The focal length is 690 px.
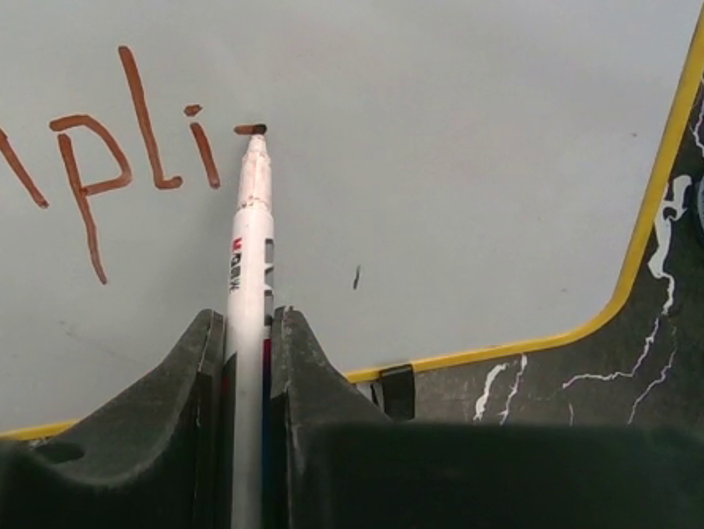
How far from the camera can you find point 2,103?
163 mm

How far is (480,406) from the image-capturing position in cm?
30.4

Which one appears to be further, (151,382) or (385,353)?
(385,353)

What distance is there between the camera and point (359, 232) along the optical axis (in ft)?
0.719

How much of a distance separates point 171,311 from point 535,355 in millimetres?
166

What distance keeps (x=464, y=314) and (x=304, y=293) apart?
0.063m

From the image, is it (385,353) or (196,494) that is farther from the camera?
(385,353)

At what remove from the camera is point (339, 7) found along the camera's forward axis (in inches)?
6.57

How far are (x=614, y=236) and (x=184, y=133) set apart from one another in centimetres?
15.2

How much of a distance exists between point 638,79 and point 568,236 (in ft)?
0.192

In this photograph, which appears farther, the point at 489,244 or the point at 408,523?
the point at 489,244

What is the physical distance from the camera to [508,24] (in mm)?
181

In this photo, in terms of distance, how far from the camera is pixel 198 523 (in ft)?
0.287

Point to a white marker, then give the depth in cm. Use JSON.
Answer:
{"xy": [252, 238], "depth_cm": 15.7}

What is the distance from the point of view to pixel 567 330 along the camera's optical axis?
27.7cm

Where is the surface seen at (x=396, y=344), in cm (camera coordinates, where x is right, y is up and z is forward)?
(1.6, -3.0, 26.2)

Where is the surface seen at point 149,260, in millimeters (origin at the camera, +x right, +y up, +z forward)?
(-63, 1, 208)

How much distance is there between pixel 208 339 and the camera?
121 millimetres
